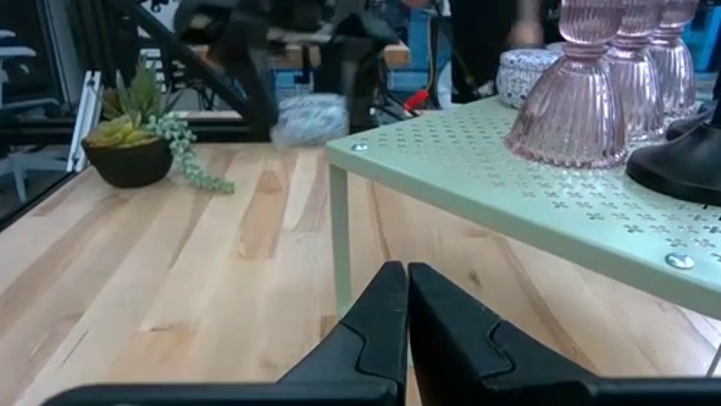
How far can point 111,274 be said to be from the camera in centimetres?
40.4

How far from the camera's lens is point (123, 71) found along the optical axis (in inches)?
26.77

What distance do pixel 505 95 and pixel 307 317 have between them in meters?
0.237

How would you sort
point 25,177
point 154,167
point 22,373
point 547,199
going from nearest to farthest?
1. point 547,199
2. point 22,373
3. point 154,167
4. point 25,177

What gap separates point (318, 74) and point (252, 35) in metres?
0.087

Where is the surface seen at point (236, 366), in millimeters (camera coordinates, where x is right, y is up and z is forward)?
(-81, -108, 310)

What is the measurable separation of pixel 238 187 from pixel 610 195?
43.4cm

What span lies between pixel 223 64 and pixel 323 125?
0.314ft

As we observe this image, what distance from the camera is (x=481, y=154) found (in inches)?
10.77

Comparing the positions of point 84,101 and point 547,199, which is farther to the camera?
point 84,101

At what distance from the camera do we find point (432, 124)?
0.332 meters

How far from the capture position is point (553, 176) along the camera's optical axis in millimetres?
243

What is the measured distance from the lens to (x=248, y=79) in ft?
1.216

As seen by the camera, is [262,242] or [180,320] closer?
[180,320]

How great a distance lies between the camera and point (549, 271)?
1.322 ft

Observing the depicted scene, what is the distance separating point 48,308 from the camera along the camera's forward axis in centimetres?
36.2

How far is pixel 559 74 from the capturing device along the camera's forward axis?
256 millimetres

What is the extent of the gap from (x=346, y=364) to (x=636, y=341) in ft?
1.103

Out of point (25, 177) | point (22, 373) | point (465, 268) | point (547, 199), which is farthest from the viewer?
point (25, 177)

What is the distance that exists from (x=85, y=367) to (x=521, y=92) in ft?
1.204

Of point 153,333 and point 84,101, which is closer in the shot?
point 153,333

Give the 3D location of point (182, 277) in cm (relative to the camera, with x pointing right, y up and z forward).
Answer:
(-15.0, -6.3, 40.0)

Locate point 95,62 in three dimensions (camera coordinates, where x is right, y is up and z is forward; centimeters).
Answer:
(-37.2, 19.7, 67.1)
